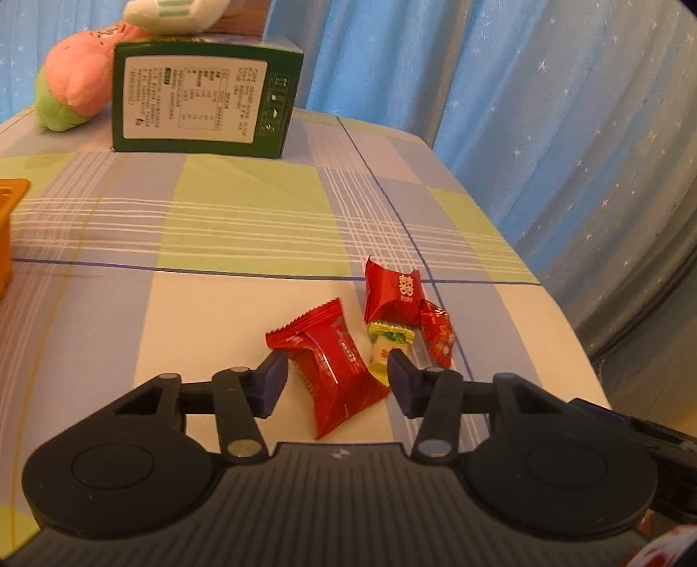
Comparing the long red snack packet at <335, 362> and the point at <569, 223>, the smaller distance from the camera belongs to the long red snack packet at <335, 362>.
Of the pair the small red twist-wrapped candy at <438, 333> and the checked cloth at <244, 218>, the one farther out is the checked cloth.
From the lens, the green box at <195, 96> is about 276 mm away.
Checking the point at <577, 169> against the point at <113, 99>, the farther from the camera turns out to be the point at <577, 169>.
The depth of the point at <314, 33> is 457 mm.
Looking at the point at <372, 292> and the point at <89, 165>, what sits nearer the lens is the point at <372, 292>.
